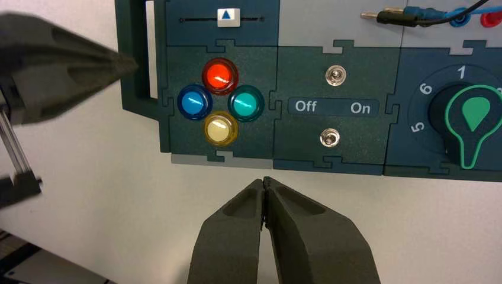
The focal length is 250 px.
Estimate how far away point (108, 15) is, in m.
0.313
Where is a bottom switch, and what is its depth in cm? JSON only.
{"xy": [329, 138], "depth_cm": 22.3}
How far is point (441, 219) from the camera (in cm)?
31.4
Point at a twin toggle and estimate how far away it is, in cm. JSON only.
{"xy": [335, 74], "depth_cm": 21.2}
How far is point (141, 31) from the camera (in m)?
0.236
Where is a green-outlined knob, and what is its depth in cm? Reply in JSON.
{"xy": [474, 118], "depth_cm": 18.7}
